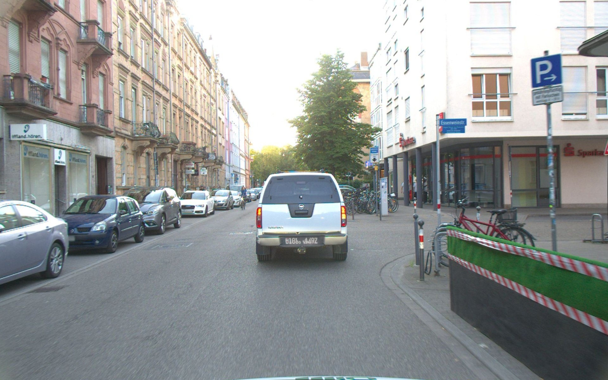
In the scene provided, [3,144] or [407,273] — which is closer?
[407,273]

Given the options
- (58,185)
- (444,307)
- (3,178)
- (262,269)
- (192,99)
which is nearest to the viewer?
(444,307)

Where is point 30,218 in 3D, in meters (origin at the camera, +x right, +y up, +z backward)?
(-5.07, -0.56, -9.31)

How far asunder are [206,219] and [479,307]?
21626 mm

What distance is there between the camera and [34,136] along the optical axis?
16.9m

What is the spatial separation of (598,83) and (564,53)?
722 inches

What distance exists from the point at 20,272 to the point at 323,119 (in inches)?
1494

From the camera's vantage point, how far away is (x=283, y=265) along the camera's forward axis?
10016mm

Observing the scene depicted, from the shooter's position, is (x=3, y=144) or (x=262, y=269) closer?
(x=262, y=269)

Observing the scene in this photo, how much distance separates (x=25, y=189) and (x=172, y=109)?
24.2m

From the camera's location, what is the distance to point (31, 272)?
8.79m

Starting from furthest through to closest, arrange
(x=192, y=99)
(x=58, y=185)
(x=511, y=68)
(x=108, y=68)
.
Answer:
(x=192, y=99), (x=108, y=68), (x=511, y=68), (x=58, y=185)

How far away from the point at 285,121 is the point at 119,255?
34261 mm

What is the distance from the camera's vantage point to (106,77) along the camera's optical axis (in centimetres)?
2640

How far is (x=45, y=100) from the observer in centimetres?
1829

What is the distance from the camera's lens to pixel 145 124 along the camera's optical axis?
3077cm

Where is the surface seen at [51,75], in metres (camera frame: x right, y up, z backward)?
(-10.25, 4.23, -20.36)

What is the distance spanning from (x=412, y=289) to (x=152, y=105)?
102 feet

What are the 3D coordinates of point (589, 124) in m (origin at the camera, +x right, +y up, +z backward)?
(12.47, 2.66, -22.74)

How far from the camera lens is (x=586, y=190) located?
25.2 metres

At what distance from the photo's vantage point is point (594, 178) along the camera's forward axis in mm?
25195

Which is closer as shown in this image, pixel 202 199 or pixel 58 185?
pixel 58 185

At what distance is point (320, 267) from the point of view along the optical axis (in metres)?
9.71
